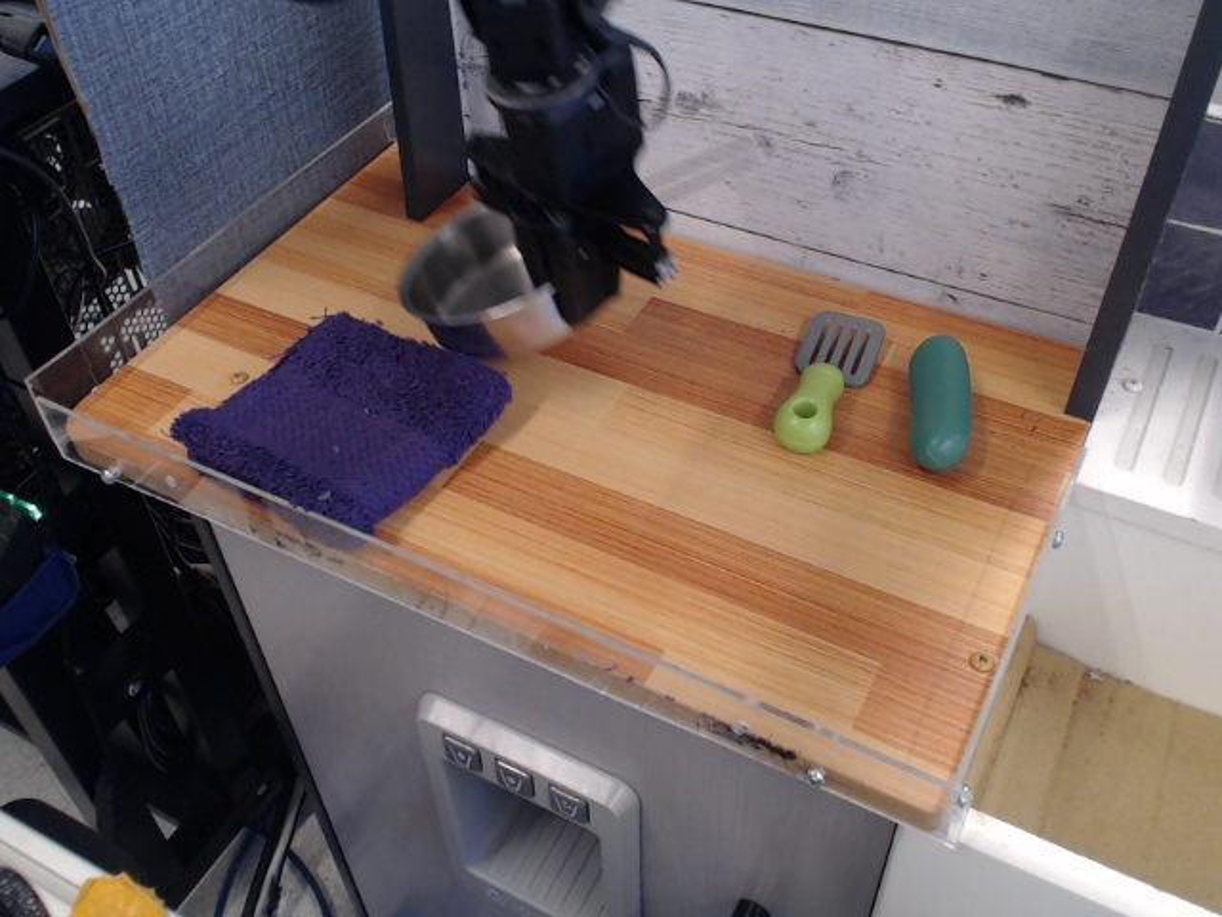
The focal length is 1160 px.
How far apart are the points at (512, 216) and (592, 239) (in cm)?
3.5
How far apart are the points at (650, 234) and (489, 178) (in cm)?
8.7
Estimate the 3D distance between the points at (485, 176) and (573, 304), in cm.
6.4
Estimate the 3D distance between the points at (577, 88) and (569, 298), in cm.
9.5
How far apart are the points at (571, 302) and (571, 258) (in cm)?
2.8
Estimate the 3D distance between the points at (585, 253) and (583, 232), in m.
0.008
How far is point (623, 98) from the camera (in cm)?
42.6
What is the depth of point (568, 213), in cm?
45.2
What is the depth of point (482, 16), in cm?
38.1
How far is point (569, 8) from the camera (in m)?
0.385
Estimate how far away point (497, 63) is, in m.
0.394
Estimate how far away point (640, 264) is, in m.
0.434
